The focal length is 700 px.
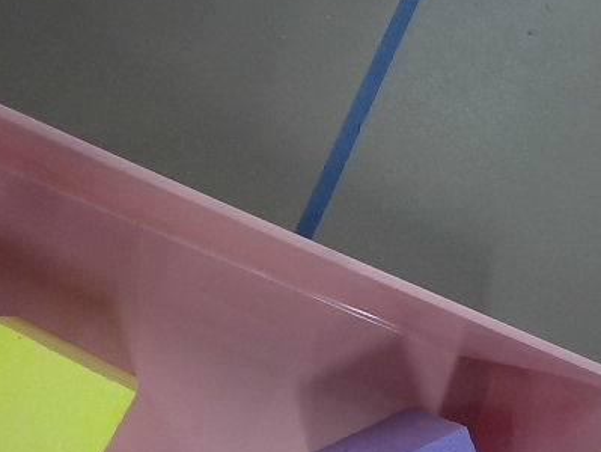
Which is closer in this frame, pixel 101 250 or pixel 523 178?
pixel 101 250

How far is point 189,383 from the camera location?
345mm

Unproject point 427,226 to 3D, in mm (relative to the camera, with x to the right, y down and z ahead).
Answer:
(70, 0, 382)

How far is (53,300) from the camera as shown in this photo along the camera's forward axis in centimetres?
33.5

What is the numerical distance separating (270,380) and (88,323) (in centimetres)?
9.2

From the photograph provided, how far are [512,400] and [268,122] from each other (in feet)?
0.630

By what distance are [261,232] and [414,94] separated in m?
0.167

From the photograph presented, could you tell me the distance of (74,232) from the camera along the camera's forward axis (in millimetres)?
339

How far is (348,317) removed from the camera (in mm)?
364

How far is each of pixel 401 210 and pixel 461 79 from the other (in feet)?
0.279

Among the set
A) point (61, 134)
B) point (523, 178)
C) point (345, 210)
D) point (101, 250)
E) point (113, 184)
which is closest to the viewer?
point (61, 134)

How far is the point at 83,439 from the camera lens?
276 mm

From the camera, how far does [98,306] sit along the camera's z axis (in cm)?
33.9

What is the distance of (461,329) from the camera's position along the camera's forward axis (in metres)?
0.302

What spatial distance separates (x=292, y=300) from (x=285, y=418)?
59 mm

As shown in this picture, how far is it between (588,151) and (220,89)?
22.0cm

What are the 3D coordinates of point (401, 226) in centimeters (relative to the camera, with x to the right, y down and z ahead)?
(5.5, 0.0, 37.9)

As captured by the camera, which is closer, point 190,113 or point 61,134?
point 61,134

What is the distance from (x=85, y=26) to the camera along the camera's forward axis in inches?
13.84

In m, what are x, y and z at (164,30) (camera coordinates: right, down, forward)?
(-0.068, -0.099, 0.360)

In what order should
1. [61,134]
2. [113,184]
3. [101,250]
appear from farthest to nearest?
[101,250]
[113,184]
[61,134]

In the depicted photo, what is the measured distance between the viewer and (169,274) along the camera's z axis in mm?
347

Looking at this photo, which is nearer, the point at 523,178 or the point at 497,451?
the point at 497,451
